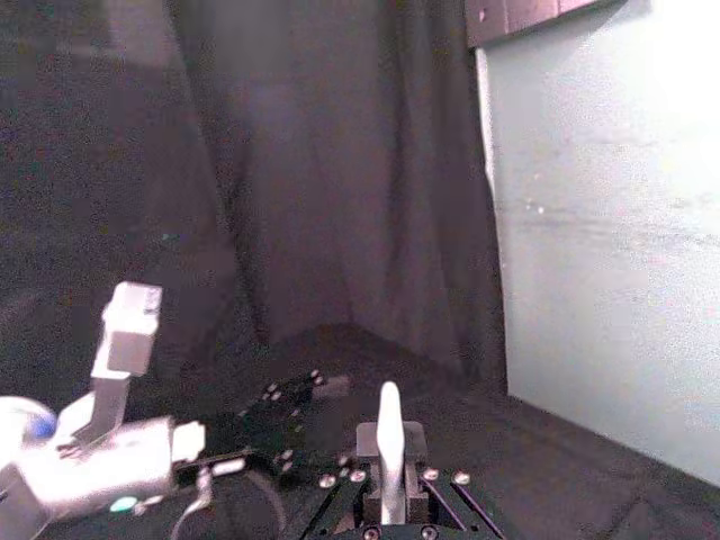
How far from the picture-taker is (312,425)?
565mm

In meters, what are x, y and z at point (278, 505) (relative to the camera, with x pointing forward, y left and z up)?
(0.436, 0.080, -0.233)

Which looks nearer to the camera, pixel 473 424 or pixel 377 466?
pixel 377 466

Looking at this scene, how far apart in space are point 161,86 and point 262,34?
183 millimetres

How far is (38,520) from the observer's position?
11.51 inches

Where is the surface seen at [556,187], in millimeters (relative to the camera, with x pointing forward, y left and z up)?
(758, -339, 143)

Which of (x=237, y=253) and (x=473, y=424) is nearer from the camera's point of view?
(x=473, y=424)

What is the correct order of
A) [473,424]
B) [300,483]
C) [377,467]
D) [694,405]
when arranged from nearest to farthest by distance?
[377,467] < [300,483] < [473,424] < [694,405]

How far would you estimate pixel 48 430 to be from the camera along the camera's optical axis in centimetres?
34.0

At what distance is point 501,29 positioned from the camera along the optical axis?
0.72 meters

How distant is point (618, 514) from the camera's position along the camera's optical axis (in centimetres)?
37.1

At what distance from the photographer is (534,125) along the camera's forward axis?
759mm

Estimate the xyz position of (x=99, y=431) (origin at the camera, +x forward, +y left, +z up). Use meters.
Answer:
(0.294, 0.174, -0.108)

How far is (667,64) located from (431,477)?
26.90 inches

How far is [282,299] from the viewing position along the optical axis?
32.99 inches

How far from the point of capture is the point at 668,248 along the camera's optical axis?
2.095 ft

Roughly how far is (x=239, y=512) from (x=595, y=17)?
0.79 m

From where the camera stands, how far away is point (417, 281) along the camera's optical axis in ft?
2.94

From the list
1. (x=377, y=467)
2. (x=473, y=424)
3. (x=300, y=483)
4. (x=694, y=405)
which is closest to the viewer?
(x=377, y=467)

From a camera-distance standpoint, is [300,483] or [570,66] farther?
[570,66]

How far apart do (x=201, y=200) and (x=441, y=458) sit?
529 millimetres

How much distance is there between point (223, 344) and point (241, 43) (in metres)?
0.51

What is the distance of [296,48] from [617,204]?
22.55 inches
